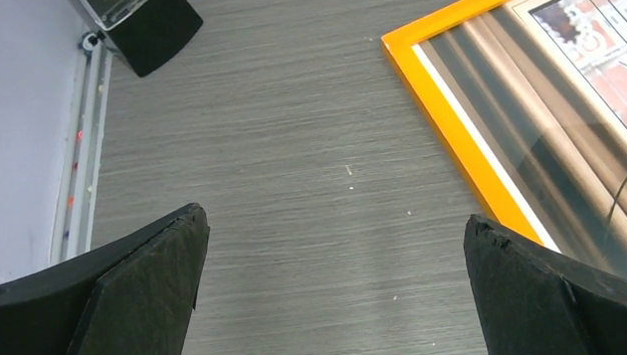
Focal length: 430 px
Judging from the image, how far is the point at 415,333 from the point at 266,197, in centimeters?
17.3 centimeters
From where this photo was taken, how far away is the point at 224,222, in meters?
0.394 meters
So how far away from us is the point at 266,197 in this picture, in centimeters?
39.6 centimeters
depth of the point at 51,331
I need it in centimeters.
7.4 centimeters
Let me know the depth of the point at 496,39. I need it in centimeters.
40.8 centimeters
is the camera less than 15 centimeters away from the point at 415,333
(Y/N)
N
